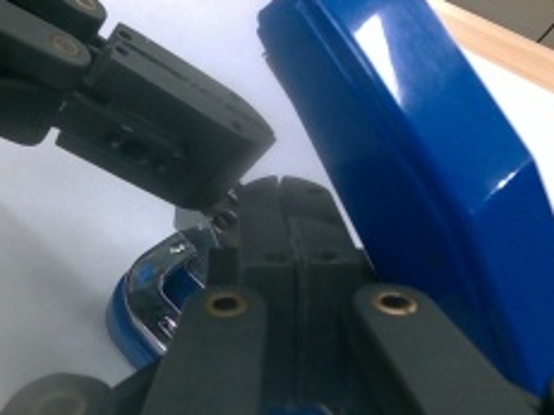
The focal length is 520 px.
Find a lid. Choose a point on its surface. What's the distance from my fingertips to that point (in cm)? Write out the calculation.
Where the fingertips would meet: pixel (275, 219), depth ≈ 11.2 cm
Lid: pixel (425, 142), depth ≈ 6.7 cm
Ahead = object depth - fingertip depth = 6.7 - 11.2 = -4.5 cm
Right of the fingertips ≈ 1.6 cm
Down from the fingertips ≈ -1.2 cm
Total distance = √(ahead² + right² + down²) = √((-4.5)² + 1.6² + (-1.2)²) = 4.9 cm
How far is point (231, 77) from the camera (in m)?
0.230
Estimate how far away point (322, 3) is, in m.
0.072
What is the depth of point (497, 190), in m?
0.068
